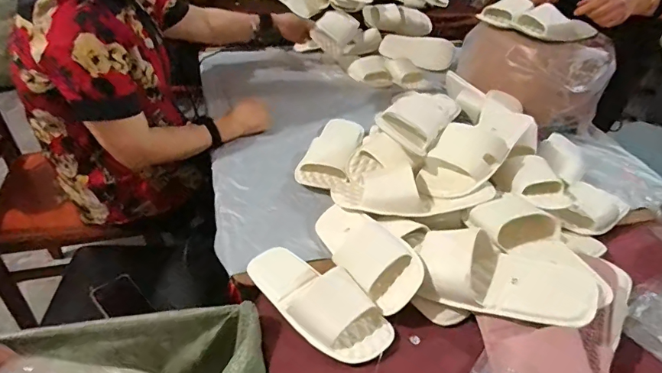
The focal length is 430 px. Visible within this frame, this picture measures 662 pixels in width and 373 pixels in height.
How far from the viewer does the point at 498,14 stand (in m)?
1.12

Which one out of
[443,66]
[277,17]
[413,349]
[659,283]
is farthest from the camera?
[443,66]

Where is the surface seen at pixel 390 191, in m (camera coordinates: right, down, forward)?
(0.102, 0.009, 0.750)

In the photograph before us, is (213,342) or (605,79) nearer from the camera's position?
(213,342)

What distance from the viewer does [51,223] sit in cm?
108.7

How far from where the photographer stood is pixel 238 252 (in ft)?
2.38

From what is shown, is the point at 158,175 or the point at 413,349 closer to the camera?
the point at 413,349

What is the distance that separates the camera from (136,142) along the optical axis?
0.85 meters

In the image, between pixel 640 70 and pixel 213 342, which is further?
pixel 640 70

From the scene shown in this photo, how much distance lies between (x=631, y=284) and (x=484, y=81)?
607 mm

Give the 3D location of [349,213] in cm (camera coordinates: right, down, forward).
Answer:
(3.2, 4.7, 75.2)

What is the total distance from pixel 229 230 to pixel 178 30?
2.105 ft

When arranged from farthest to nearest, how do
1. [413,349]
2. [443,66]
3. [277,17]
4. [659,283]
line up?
1. [443,66]
2. [277,17]
3. [659,283]
4. [413,349]

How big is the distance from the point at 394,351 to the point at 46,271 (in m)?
1.08

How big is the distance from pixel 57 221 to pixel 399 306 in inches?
36.49

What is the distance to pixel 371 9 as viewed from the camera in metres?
1.51

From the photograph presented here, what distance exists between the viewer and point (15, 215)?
1.08 meters

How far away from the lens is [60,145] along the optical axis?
911mm

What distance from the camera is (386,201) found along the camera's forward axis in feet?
2.47

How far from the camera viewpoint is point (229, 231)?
2.512 feet

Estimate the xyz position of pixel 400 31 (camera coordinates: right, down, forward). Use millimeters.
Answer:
(247, -547, 1531)

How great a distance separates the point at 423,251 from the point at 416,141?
0.22 m

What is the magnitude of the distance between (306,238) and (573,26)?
2.724ft
